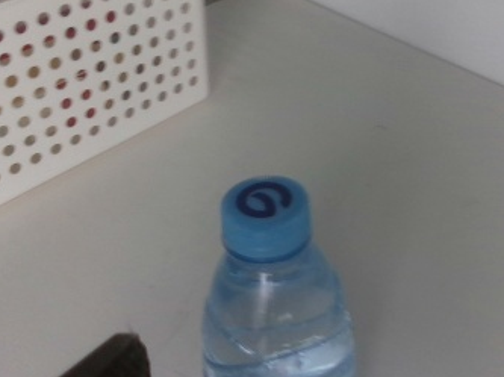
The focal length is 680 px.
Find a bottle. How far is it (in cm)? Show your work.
Position in the image: (277, 333)
Endpoints: (203, 322), (350, 322)
Size in pixels = 350 − 203 = 147 px
Real size ≈ 5.7 cm
Distance = focal length × real size / size in pixels = 680 × 5.7 / 147 = 26.4 cm
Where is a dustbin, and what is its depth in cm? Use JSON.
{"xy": [21, 62], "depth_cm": 44.7}
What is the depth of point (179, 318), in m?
0.41
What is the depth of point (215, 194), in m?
0.51
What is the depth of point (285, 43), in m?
0.69
